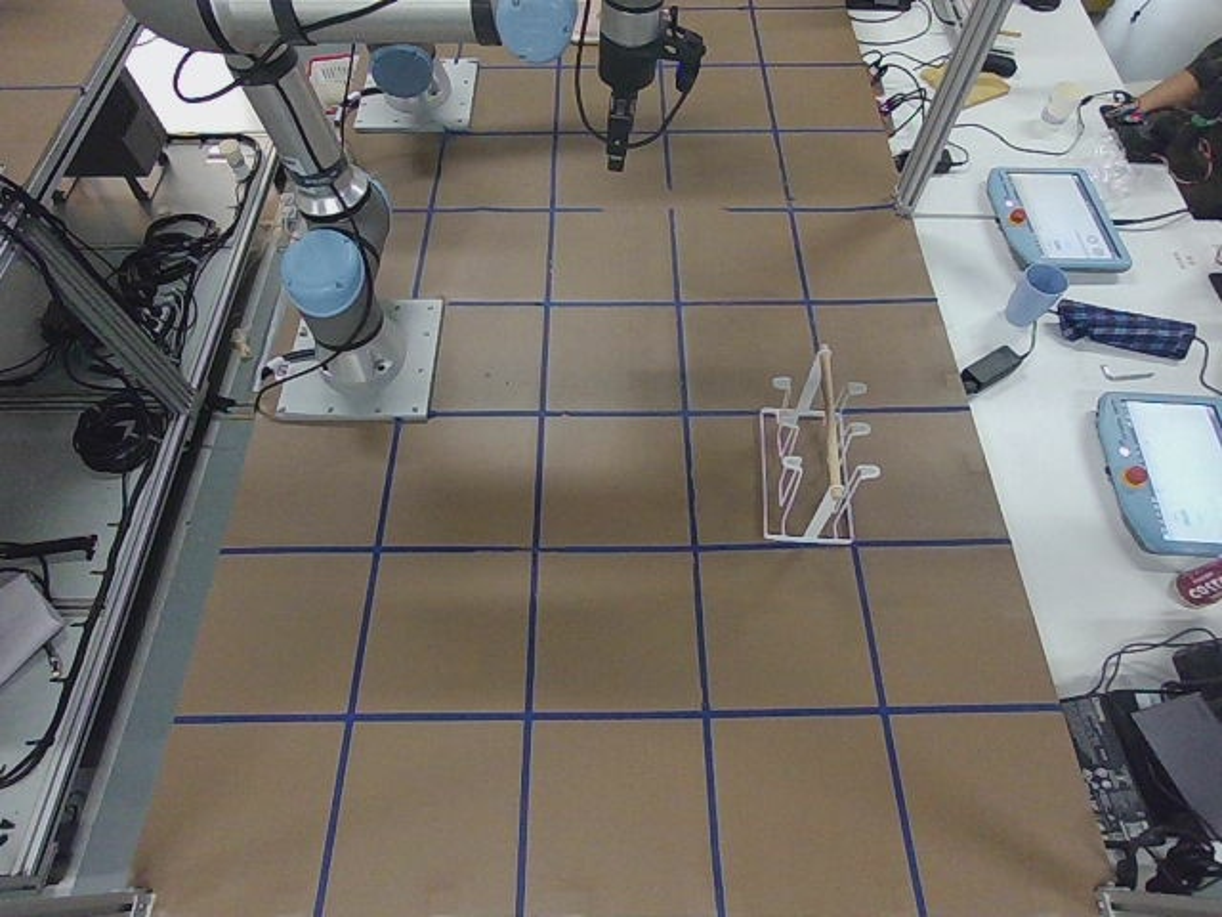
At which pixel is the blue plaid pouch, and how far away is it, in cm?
(1112, 329), 131.0 cm
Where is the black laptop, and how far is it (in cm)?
(1150, 761), 90.4 cm
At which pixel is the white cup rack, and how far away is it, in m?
(810, 482), 1.108 m
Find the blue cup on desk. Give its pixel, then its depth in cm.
(1043, 283), 131.2 cm
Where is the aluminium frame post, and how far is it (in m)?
(976, 42), 1.107 m
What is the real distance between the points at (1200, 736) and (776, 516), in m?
0.574
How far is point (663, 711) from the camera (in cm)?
94.7
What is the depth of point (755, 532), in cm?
107.0
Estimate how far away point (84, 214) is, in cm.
234.1
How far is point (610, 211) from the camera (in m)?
1.424
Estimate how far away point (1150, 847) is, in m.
0.912
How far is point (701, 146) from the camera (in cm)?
150.9
